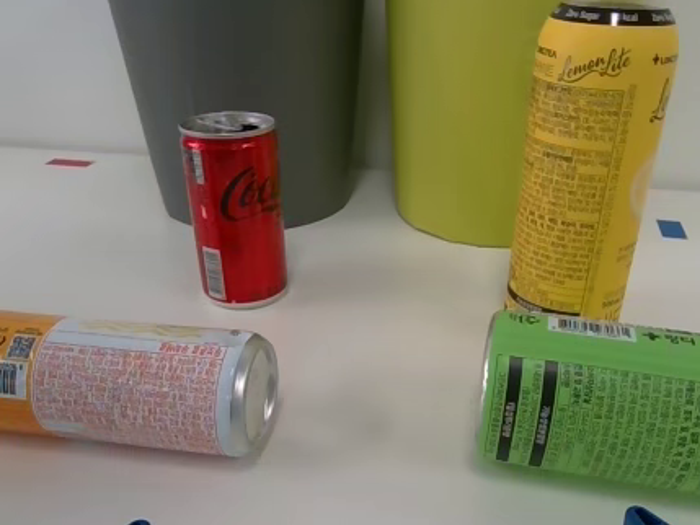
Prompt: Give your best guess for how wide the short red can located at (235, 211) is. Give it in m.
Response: About 0.050 metres, judging by the image.

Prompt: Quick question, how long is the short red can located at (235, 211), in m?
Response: Maybe 0.110 metres.

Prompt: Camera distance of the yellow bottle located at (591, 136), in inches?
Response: I'd estimate 11.2 inches.

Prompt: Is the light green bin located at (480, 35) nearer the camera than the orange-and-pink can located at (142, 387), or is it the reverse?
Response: I'd say the orange-and-pink can.

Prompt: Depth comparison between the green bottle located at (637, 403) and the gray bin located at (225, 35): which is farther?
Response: The gray bin, I'd say.

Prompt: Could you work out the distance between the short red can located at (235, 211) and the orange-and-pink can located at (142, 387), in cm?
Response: That's roughly 13.7 centimetres.

